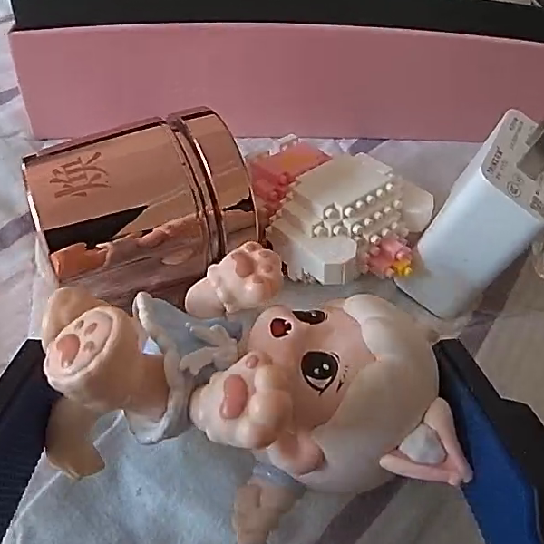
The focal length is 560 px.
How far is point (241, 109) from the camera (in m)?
0.193
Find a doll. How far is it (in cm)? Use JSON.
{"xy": [329, 393], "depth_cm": 8.6}
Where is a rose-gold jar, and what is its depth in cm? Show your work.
Location: (142, 204)
Edges: (41, 238), (249, 177)
Size in the image = √((249 − 41)² + (238 − 177)²) = 217 px
True size ≈ 5.0 cm
Depth = focal length × true size / size in the image = 560 × 5.0 / 217 = 12.9 cm
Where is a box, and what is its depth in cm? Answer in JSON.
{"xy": [314, 61], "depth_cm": 18.0}
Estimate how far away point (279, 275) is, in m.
0.104
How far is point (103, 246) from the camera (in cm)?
12.2
